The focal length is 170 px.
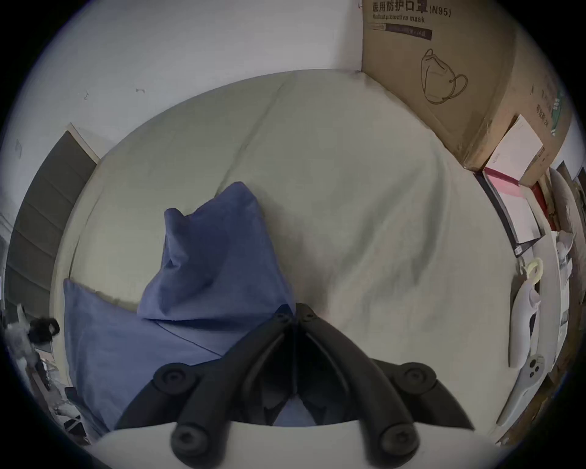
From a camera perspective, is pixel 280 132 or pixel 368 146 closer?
pixel 368 146

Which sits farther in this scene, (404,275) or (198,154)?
(198,154)

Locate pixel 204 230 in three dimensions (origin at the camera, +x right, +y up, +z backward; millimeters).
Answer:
(-97, 5, -174)

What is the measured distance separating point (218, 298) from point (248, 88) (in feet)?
1.800

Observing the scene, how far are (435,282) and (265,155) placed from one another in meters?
0.246

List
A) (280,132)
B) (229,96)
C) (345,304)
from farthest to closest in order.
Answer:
(229,96) > (280,132) > (345,304)

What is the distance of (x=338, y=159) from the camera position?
198mm

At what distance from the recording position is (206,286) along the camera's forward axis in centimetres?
15.4

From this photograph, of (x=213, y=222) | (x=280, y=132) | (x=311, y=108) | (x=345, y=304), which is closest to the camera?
(x=345, y=304)

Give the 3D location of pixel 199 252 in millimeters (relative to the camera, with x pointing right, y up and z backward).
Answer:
(-97, -18, -163)

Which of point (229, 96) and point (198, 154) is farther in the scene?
point (229, 96)

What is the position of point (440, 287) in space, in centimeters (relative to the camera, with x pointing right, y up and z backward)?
(14.0, -5.0, -12.1)

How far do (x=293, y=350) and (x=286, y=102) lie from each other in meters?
0.399

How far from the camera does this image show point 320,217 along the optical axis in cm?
16.4

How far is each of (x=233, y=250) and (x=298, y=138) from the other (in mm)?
177

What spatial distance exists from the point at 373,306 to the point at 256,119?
1.093 feet

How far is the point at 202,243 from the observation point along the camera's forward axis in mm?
168

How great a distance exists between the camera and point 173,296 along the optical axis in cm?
13.8

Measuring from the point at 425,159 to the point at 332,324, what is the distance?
0.254 m

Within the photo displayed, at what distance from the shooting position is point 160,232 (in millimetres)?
180

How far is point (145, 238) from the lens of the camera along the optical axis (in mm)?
179

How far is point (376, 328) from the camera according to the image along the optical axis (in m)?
0.116

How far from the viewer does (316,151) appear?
0.207 m
